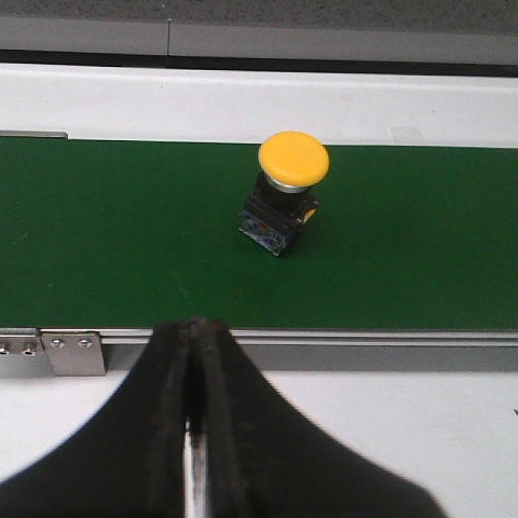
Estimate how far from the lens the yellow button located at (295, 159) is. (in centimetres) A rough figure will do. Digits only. 28
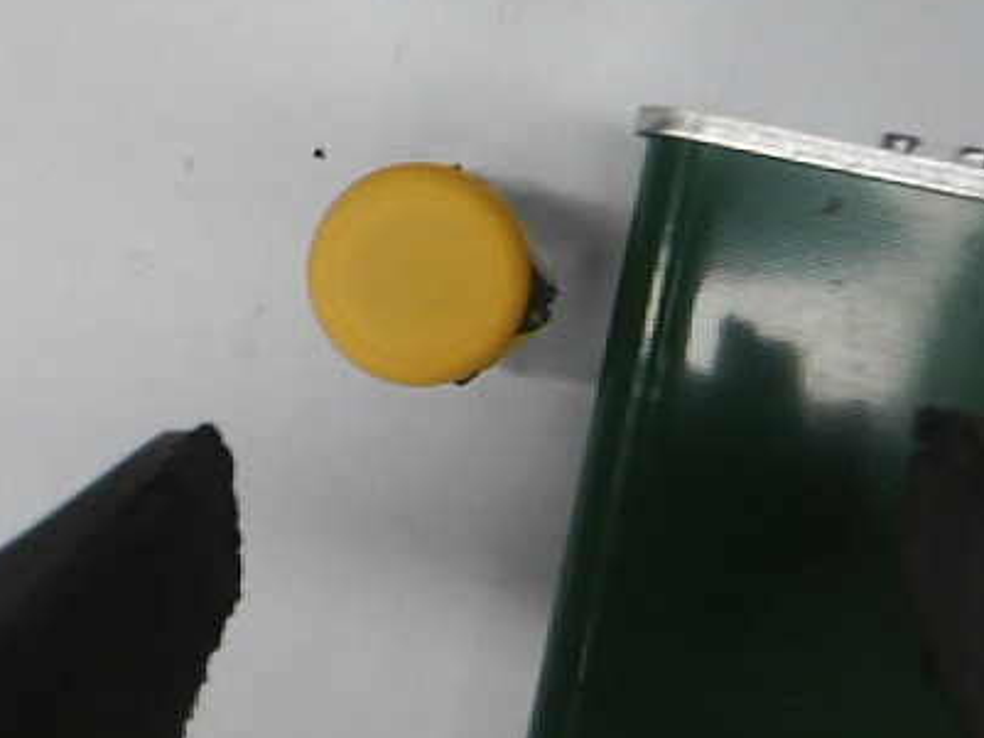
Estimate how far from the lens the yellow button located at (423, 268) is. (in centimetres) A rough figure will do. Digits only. 20
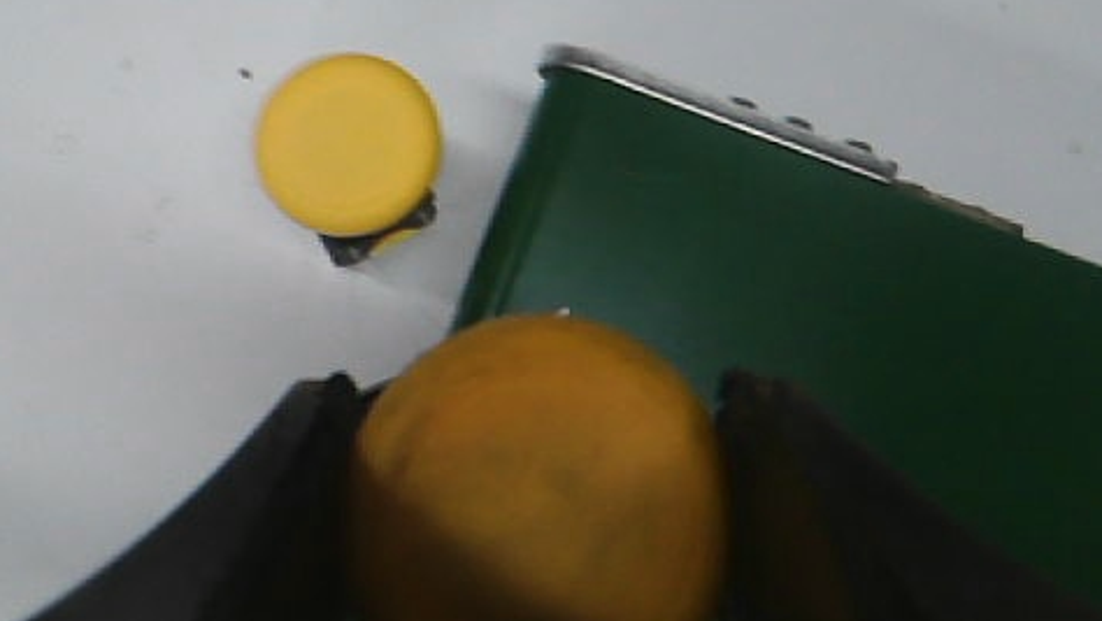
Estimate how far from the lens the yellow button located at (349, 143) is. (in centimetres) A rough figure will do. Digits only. 23
